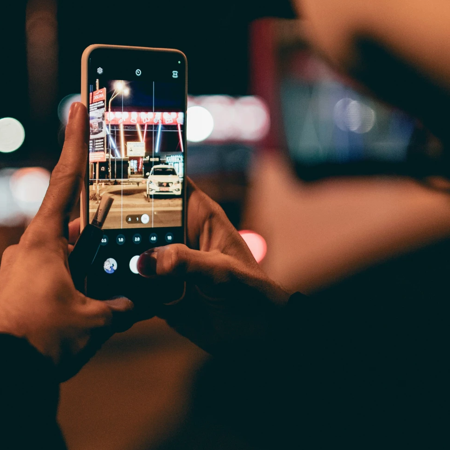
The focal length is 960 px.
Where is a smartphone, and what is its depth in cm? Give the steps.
Pixel: (135, 165)
Edge pixels: (135, 48), (135, 300)
Size in the image = 300 - 48 = 252 px
Real size ≈ 15.3 cm
Depth = focal length * real size / size in the image = 960 * 15.3 / 252 = 58.3 cm
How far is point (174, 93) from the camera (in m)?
0.609
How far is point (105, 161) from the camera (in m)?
0.567
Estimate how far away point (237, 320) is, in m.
0.538
